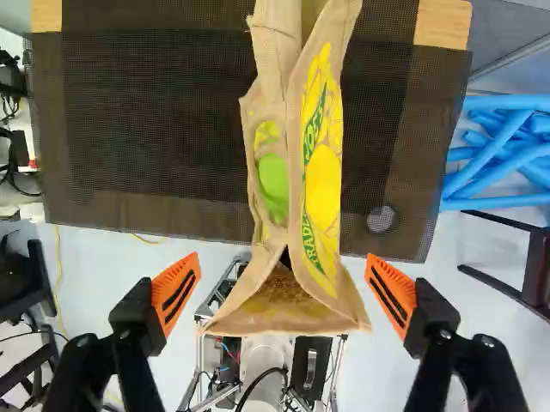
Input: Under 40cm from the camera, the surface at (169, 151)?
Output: no
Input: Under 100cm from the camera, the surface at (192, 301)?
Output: no
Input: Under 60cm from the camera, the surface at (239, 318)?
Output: yes
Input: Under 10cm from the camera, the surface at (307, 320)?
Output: no
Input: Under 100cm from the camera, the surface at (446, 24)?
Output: yes
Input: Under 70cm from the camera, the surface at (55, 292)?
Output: no
